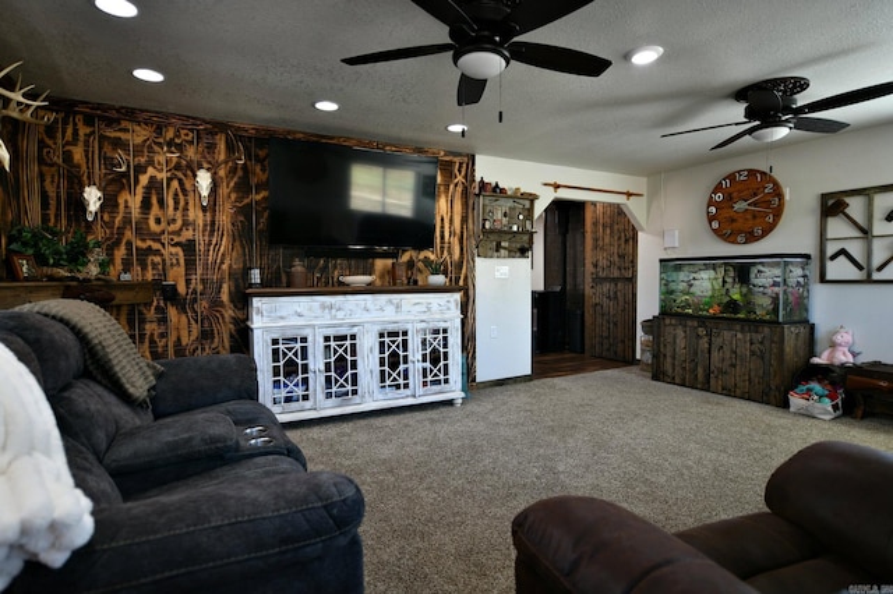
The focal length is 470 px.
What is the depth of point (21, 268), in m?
2.79
